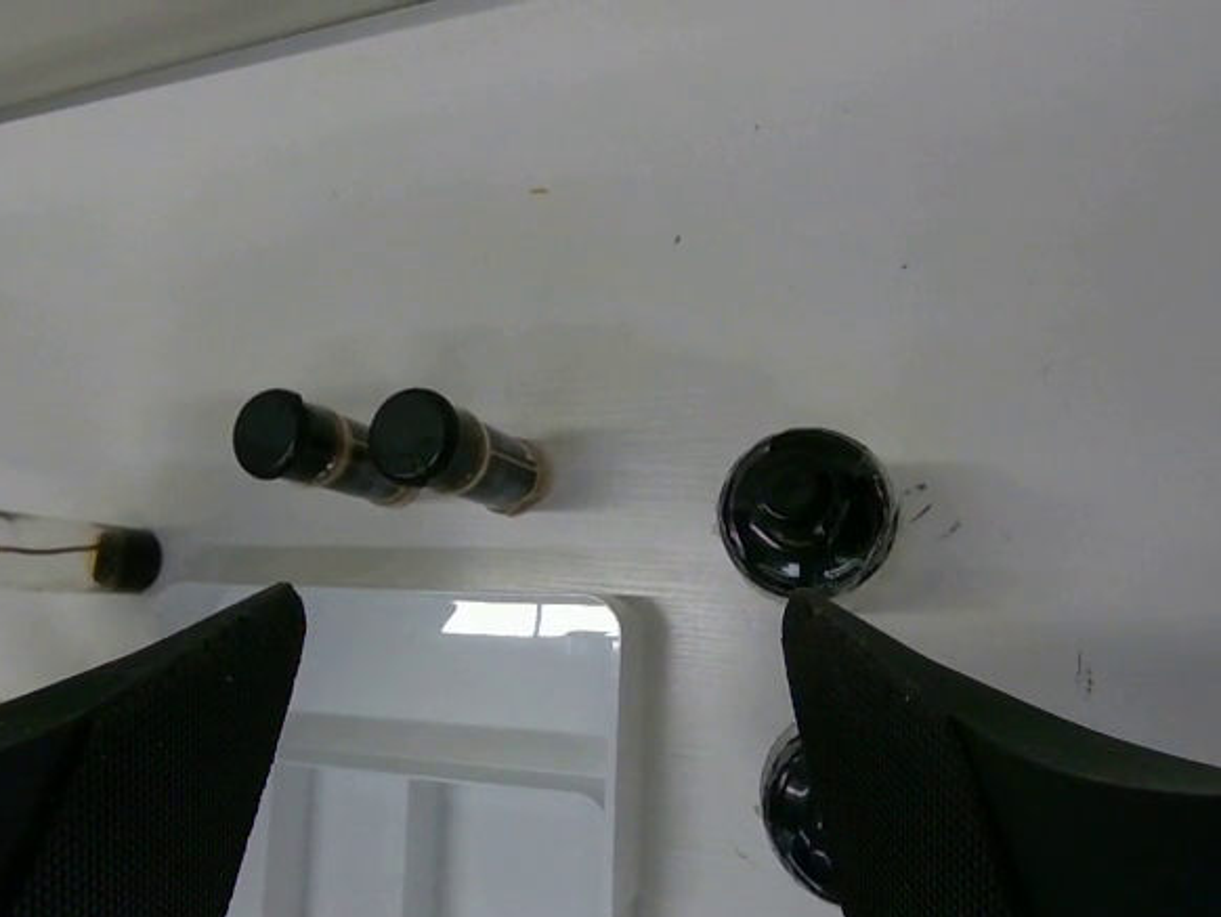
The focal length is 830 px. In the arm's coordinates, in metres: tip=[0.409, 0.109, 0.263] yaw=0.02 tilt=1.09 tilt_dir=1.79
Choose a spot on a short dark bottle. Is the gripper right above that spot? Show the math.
Short dark bottle: pixel (808, 508)
Where the gripper would land: (762, 633)
Gap right in the picture ≈ 0.038 m
Gap up in the picture ≈ 0.032 m
Picture right, in the arm's axes = (cos(yaw), sin(yaw)) = (cos(0.02), sin(0.02)) = (1.000, 0.020)
Picture up, in the arm's axes = (-sin(yaw), cos(yaw)) = (-0.020, 1.000)
Move = gap right * picture right + gap up * picture up = 0.038 * (1.000, 0.020) + 0.032 * (-0.020, 1.000) = (0.037, 0.033) m
Goal = tip + move = (0.409, 0.109) + (0.037, 0.033) = (0.446, 0.142) m
Length of the move = sqrt(0.037^2 + 0.033^2) = 0.050 m
Lined up (within 0.02 m)? 0.050 >= 0.02, so no
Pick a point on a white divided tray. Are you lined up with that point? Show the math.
White divided tray: pixel (443, 844)
Where the gripper would land: (762, 633)
Gap right in the picture ≈ -0.160 m
Gap up in the picture ≈ -0.104 m
Picture right, in the arm's axes = (cos(yaw), sin(yaw)) = (cos(0.02), sin(0.02)) = (1.000, 0.020)
Picture up, in the arm's axes = (-sin(yaw), cos(yaw)) = (-0.020, 1.000)
Move = gap right * picture right + gap up * picture up = -0.160 * (1.000, 0.020) + (-0.104) * (-0.020, 1.000) = (-0.158, -0.107) m
Goal = tip + move = (0.409, 0.109) + (-0.158, -0.107) = (0.251, 0.002) m
Length of the move = sqrt((-0.158)^2 + (-0.107)^2) = 0.191 m
Lined up (within 0.02 m)? 0.191 >= 0.02, so no
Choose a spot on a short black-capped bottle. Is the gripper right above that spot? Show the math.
Short black-capped bottle: pixel (424, 441)
Where the gripper would land: (762, 633)
Gap right in the picture ≈ -0.114 m
Gap up in the picture ≈ 0.074 m
Picture right, in the arm's axes = (cos(yaw), sin(yaw)) = (cos(0.02), sin(0.02)) = (1.000, 0.020)
Picture up, in the arm's axes = (-sin(yaw), cos(yaw)) = (-0.020, 1.000)
Move = gap right * picture right + gap up * picture up = -0.114 * (1.000, 0.020) + 0.074 * (-0.020, 1.000) = (-0.115, 0.072) m
Goal = tip + move = (0.409, 0.109) + (-0.115, 0.072) = (0.294, 0.181) m
Length of the move = sqrt((-0.115)^2 + 0.072^2) = 0.136 m
Lined up (within 0.02 m)? 0.136 >= 0.02, so no
